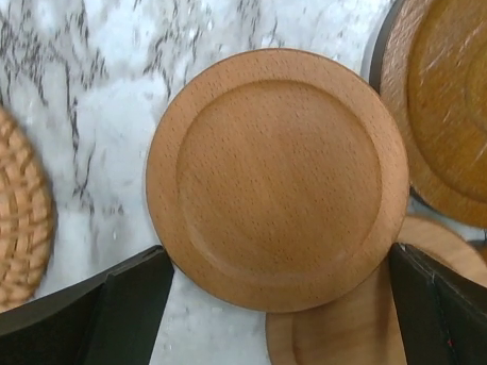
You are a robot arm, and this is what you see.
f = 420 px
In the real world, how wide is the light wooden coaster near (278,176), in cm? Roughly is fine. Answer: 9
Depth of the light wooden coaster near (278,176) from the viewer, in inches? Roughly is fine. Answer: 5
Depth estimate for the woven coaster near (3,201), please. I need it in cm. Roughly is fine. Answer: 13
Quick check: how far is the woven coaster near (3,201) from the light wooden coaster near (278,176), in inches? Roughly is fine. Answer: 3
